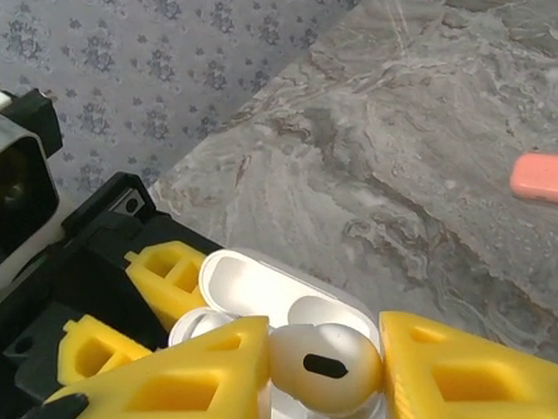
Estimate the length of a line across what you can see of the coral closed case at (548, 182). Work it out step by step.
Physical span ≈ 4.3 cm
Opposite edges: (547, 202), (551, 153)
Apparent span = √((551 − 547)² + (202 − 153)²) = 49 px
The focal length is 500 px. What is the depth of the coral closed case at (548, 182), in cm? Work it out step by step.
Depth = focal length × physical span ÷ apparent span = 500 × 4.3 ÷ 49 = 43.9 cm
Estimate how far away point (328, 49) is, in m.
0.746
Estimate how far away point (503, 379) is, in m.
0.070
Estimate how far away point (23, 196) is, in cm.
14.7
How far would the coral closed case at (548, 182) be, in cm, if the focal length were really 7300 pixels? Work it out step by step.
Depth = focal length × physical span ÷ apparent span = 7300 × 4.3 ÷ 49 = 640.6 cm
